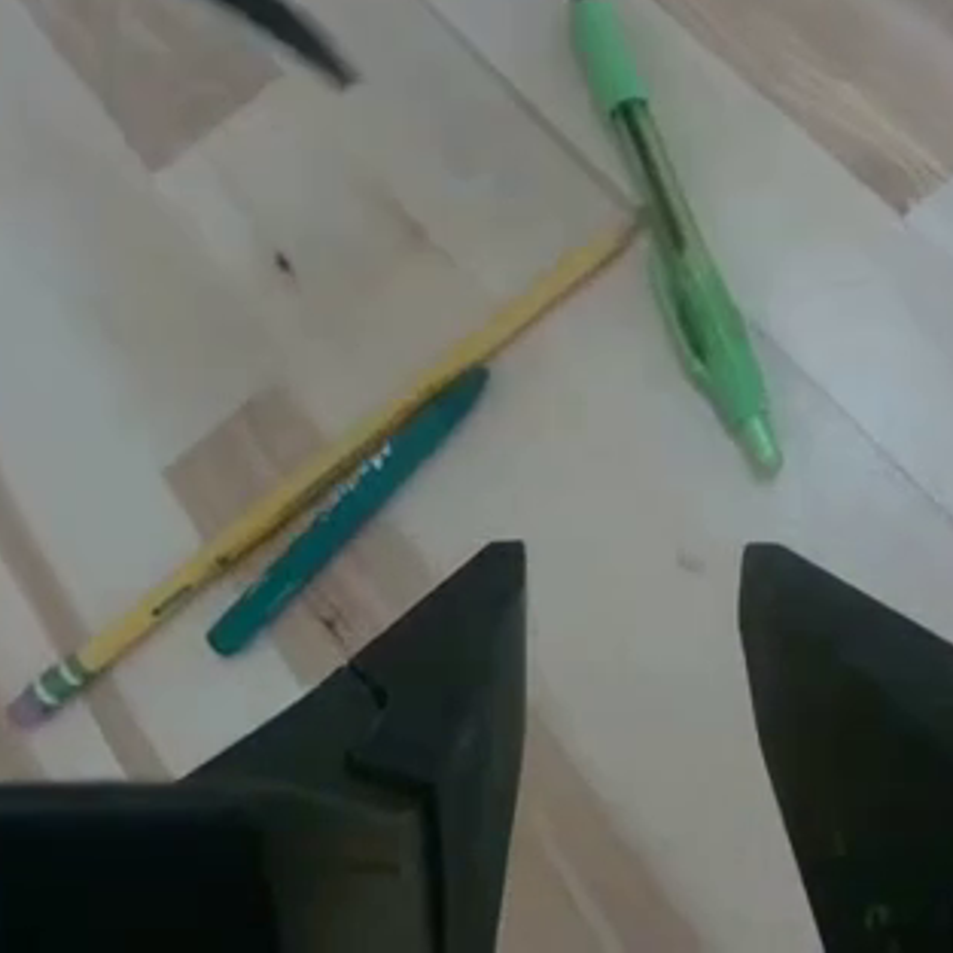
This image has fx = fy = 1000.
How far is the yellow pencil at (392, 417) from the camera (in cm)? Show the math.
Physical size ≈ 19.0 cm
Edges: (13, 720), (632, 227)
Size in pixels = √((632 - 13)² + (720 - 227)²) = 791 px
Distance from the camera = focal length · physical size / size in pixels = 1000 · 19.0 / 791 = 24.0 cm
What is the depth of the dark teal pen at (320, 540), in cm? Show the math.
Physical size ≈ 8.9 cm
Edges: (218, 649), (483, 367)
Size in pixels = √((483 - 218)² + (649 - 367)²) = 387 px
Distance from the camera = focal length · physical size / size in pixels = 1000 · 8.9 / 387 = 23.0 cm
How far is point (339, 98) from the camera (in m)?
0.273
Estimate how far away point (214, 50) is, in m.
0.285
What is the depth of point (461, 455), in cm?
23.6
